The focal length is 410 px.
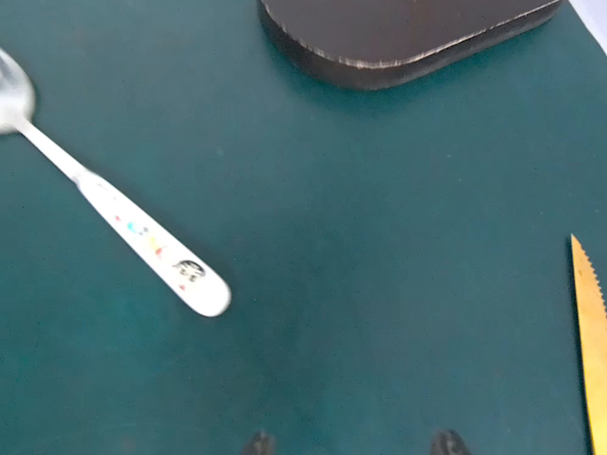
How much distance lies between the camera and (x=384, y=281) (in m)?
0.206

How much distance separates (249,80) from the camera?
0.246 metres

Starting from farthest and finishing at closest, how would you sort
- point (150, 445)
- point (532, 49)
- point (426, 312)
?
point (532, 49)
point (426, 312)
point (150, 445)

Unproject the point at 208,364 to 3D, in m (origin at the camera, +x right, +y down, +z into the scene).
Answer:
(-0.041, 0.057, 0.186)

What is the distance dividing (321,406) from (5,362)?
0.442ft

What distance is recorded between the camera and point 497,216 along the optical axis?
0.738ft

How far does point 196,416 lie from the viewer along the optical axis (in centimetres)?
17.8

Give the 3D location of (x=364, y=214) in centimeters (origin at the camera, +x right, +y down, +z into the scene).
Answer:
(3.3, -0.6, 21.9)

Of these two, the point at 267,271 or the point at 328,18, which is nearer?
the point at 267,271

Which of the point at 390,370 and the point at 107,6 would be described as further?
the point at 107,6

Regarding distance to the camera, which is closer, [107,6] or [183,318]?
[183,318]

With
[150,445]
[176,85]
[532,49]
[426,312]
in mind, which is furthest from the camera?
[532,49]

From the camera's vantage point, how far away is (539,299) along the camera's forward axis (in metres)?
0.209

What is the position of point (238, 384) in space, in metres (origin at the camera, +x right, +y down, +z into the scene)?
(-0.028, 0.065, 0.184)

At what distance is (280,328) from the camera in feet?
0.636

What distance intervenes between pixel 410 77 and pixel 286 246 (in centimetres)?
12.3

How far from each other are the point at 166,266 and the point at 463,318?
0.482 ft

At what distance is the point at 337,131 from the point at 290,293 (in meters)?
0.093

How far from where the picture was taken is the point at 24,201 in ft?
0.683

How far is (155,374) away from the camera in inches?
7.20

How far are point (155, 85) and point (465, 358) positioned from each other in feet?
0.706

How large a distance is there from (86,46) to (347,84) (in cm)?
15.1

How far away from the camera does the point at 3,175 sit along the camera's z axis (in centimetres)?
21.2
